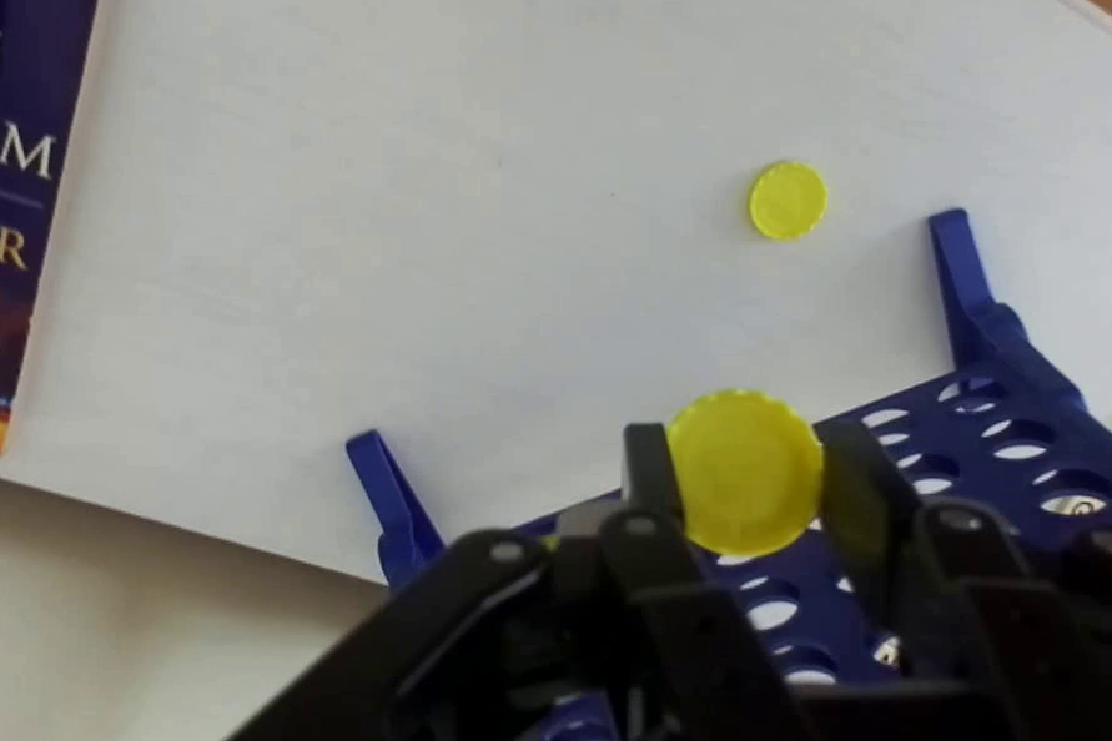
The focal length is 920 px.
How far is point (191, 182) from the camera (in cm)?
34.4
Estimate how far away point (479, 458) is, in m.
0.414
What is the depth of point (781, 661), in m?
0.263
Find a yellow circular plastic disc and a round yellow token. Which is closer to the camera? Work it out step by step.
Yellow circular plastic disc: pixel (744, 444), depth ≈ 17.3 cm
Round yellow token: pixel (788, 198), depth ≈ 37.2 cm
Depths: 17.3 < 37.2
Answer: yellow circular plastic disc
